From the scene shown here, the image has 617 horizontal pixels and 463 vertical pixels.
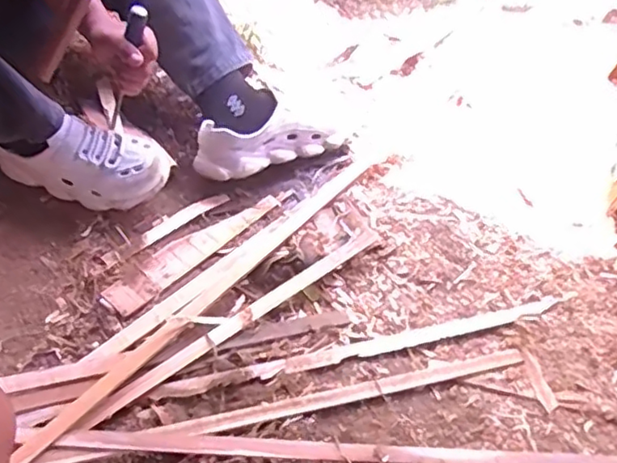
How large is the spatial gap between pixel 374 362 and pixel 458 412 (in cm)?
12.7

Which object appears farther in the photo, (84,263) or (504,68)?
(504,68)

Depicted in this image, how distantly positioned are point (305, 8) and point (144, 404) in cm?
126.0

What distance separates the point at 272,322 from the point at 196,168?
0.297m

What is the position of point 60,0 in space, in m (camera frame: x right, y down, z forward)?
(-0.269, -0.247, 0.665)

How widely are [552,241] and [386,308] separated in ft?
1.065

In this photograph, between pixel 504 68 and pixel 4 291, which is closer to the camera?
pixel 4 291

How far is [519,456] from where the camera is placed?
2.655ft

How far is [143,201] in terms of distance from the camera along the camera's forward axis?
0.944 m

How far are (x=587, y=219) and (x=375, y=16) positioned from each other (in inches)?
41.32

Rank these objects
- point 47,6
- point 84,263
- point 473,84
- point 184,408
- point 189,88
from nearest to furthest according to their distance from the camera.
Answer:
point 47,6, point 184,408, point 84,263, point 189,88, point 473,84

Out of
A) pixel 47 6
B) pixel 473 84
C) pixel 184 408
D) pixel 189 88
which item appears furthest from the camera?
pixel 473 84

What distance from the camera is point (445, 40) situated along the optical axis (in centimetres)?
186.6

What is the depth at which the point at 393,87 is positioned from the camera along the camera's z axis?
1.514 m

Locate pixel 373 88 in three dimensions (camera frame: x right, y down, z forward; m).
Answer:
(0.138, -0.317, 1.470)

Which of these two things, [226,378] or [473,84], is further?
[473,84]

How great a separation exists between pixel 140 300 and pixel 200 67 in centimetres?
38.1

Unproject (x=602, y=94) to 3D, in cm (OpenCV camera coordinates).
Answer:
(65.8, -30.4, 155.1)

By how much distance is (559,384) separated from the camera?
2.931 ft

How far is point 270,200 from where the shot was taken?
1.014 m

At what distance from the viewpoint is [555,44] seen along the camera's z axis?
189.8 cm

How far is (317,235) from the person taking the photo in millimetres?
951

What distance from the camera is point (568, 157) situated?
4.221 feet
